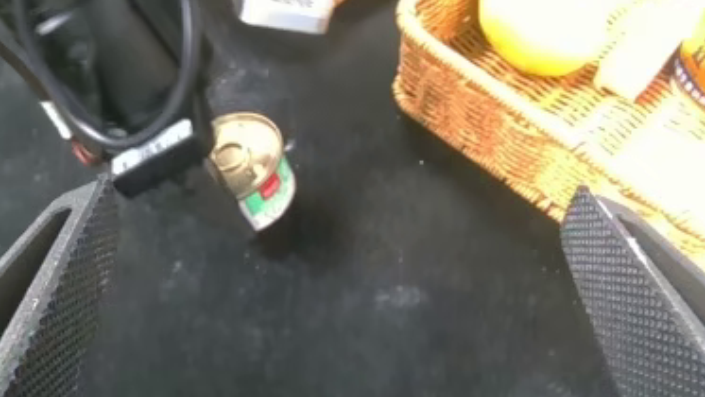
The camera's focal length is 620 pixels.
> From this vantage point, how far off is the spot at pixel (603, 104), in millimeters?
397 millimeters
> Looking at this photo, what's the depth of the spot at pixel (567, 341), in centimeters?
32.6 centimeters
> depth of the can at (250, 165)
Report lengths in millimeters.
320 millimeters
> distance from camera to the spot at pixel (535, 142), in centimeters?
33.4 centimeters
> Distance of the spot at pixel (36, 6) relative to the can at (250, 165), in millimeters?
125 millimeters
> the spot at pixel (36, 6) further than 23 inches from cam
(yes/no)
No
